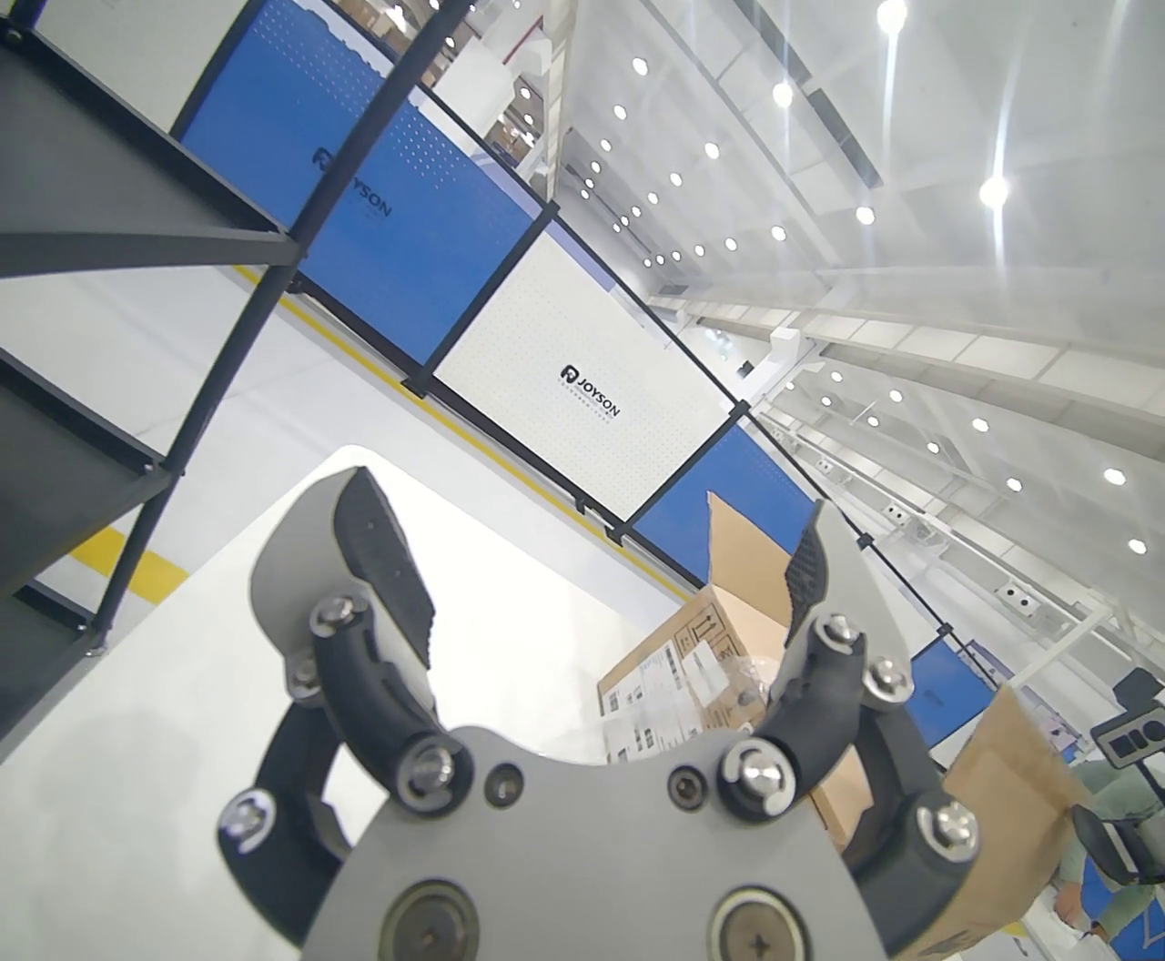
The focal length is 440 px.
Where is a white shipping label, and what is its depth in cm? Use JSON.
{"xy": [705, 675], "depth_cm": 35.0}
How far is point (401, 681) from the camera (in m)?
0.072
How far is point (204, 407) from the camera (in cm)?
50.5
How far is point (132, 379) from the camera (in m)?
1.086
